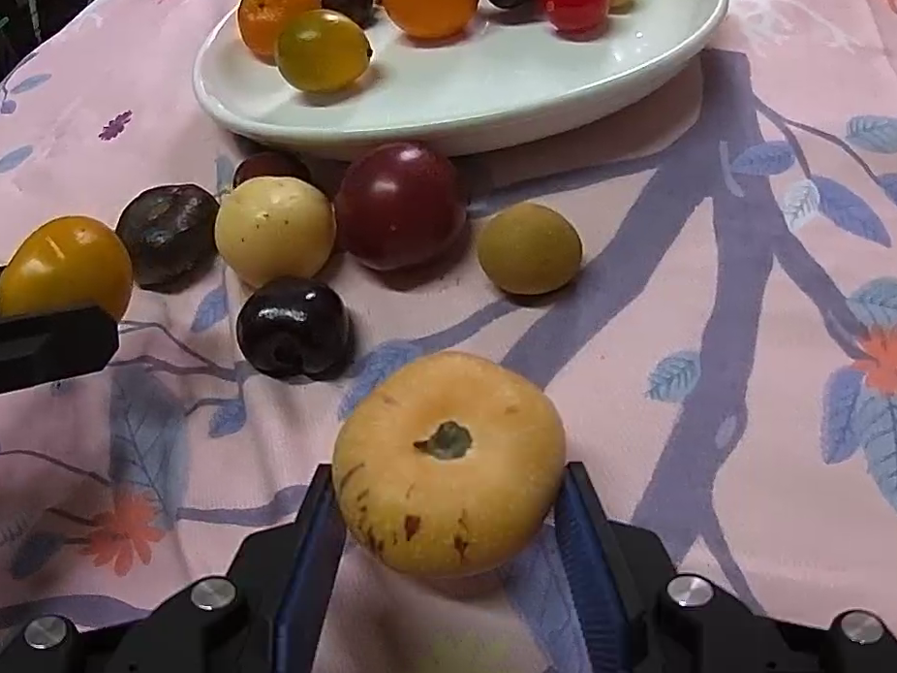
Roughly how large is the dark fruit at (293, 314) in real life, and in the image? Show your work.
Physical size ≈ 2.8 cm
Edges: (293, 277), (293, 376)
Size in pixels = 376 - 277 = 99 px
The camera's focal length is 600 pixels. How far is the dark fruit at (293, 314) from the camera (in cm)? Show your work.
Depth = focal length · physical size / size in pixels = 600 · 2.8 / 99 = 17.0 cm
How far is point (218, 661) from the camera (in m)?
0.066
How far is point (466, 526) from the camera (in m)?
0.097
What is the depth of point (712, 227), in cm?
17.5
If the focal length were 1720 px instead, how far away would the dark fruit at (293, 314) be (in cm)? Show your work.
Depth = focal length · physical size / size in pixels = 1720 · 2.8 / 99 = 48.6 cm
